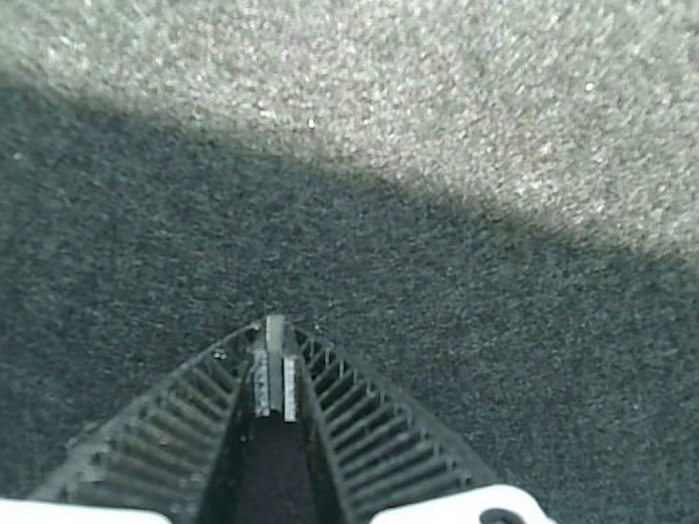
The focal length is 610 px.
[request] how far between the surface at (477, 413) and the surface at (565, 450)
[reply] 2.4cm.
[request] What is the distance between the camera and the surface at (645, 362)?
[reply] 15.0cm.
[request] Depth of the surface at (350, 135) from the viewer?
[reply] 13.8cm.
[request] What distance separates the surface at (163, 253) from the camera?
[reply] 13.6cm.
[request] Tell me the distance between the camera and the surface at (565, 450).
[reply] 15.1cm.
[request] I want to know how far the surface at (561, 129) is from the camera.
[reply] 14.3cm.
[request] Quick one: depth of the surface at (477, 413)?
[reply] 14.8cm.
